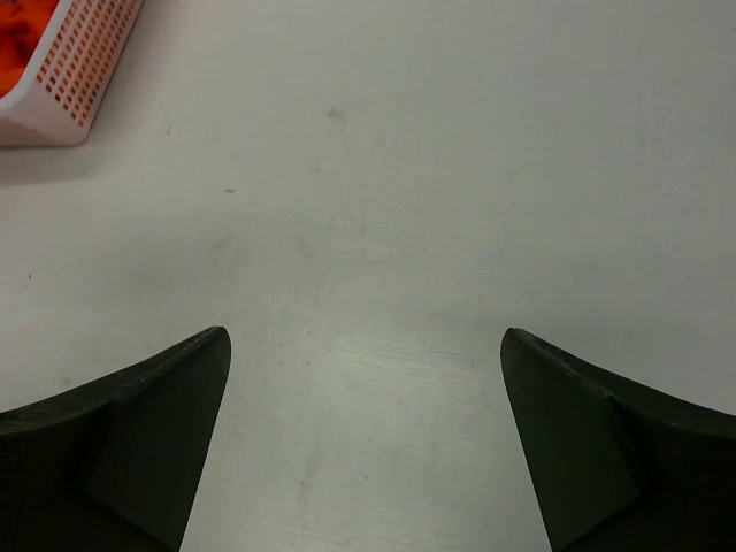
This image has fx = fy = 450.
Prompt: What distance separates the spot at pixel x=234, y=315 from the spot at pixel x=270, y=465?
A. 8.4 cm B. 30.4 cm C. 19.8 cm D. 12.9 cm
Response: D. 12.9 cm

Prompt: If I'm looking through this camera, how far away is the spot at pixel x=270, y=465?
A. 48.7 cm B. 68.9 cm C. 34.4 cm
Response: C. 34.4 cm

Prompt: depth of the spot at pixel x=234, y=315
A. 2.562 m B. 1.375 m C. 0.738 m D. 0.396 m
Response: D. 0.396 m

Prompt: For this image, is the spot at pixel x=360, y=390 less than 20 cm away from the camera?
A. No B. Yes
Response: A. No

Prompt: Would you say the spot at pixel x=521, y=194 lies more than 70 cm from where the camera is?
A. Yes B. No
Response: B. No

